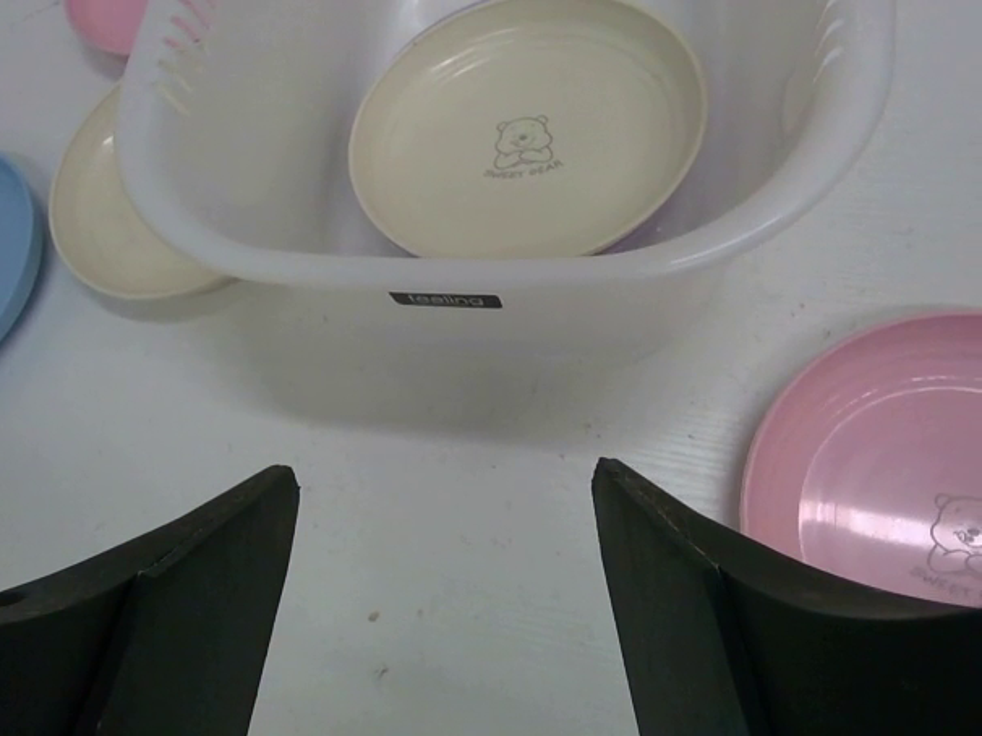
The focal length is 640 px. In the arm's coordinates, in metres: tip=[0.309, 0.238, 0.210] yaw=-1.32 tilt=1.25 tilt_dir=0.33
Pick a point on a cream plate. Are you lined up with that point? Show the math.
Cream plate: at (533, 125)
Where the gripper would land if lowered vertically: (539, 564)
Error right in the image ≈ 0.012 m
Error up in the image ≈ 0.246 m
Image right, in the arm's axes = (cos(yaw), sin(yaw)) = (cos(-1.32), sin(-1.32)) = (0.248, -0.969)
Image up, in the arm's axes = (-sin(yaw), cos(yaw)) = (0.969, 0.248)
Move = error right · image right + error up · image up = 0.012 · (0.248, -0.969) + 0.246 · (0.969, 0.248) = (0.241, 0.049) m
Goal = tip + move = (0.309, 0.238) + (0.241, 0.049) = (0.550, 0.287) m
Length of the move = √(0.241² + 0.049²) = 0.246 m
Lined up (within 0.02 m)? 0.246 ≥ 0.02, so no
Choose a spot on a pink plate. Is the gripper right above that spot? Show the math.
Pink plate: at (864, 461)
Where the gripper would land if lowered vertically: (539, 564)
Error right in the image ≈ 0.155 m
Error up in the image ≈ 0.041 m
Image right, in the arm's axes = (cos(yaw), sin(yaw)) = (cos(-1.32), sin(-1.32)) = (0.248, -0.969)
Image up, in the arm's axes = (-sin(yaw), cos(yaw)) = (0.969, 0.248)
Move = error right · image right + error up · image up = 0.155 · (0.248, -0.969) + 0.041 · (0.969, 0.248) = (0.078, -0.140) m
Goal = tip + move = (0.309, 0.238) + (0.078, -0.140) = (0.387, 0.098) m
Length of the move = √(0.078² + (-0.140)²) = 0.160 m
Lined up (within 0.02 m)? 0.160 ≥ 0.02, so no
